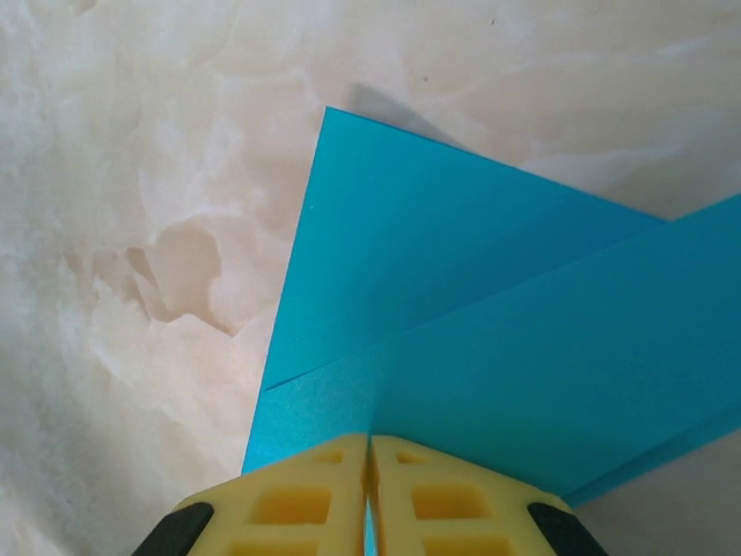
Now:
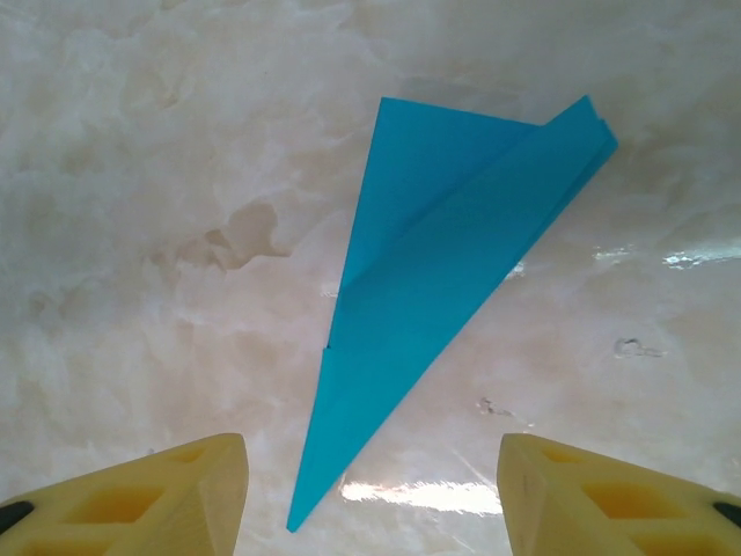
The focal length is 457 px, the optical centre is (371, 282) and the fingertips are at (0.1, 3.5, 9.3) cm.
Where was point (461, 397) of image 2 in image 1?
out of view
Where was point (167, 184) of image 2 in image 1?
[84, 152]
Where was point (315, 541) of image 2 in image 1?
out of view
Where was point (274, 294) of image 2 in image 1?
[209, 386]
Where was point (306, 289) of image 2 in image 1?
[249, 398]
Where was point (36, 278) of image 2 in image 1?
out of view
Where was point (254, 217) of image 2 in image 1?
[189, 249]
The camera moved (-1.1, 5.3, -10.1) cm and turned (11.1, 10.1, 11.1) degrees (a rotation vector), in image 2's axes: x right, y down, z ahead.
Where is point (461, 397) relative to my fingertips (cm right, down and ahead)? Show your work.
In image 1: out of view, so can't triangulate
Estimated depth ≈ 17.8 cm
Right of the camera = (x − centre x) × depth / focal length = (461 − 371) × 17.8 / 457 = 3.5 cm
Down from the camera = (y − centre y) × depth / focal length = (397 − 282) × 17.8 / 457 = 4.5 cm
From the fingertips = (right, down, depth) − fingertips = (3.5, 4.5, 17.8) − (0.1, 3.5, 9.3) = (3.4, 1.0, 8.5) cm
If I closed now, would that point be between the fingertips? no
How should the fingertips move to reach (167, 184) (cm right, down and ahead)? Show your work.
In image 1: (84, 152)
Lens distortion: small
With the camera's turn undone = (84, 152) rotated by (-11.1, -10.1, -11.1) degrees = (-48, 304)
Parallax in x = -48 − 167 = -215 px
Pixels from centre = -48 − 371 = -419 px
Depth = (focal length × move right − pixels from centre × move ahead) / parallax = (457 × (-1.1) − (-419) × (-10.1)) / (-215) = (-502.7 − 4231.9) / (-215) = -4734.6 / (-215) = 22.0 cm
Right of the camera = (x − centre x) × depth / focal length = (167 − 371) × 22.0 / 457 = -9.8 cm
Down from the camera = (y − centre y) × depth / focal length = (184 − 282) × 22.0 / 457 = -4.7 cm
From the fingertips = (right, down, depth) − fingertips = (-9.8, -4.7, 22.0) − (0.1, 3.5, 9.3) = (-9.9, -8.2, 12.7) cm
If I closed now, would that point be between the fingertips? no
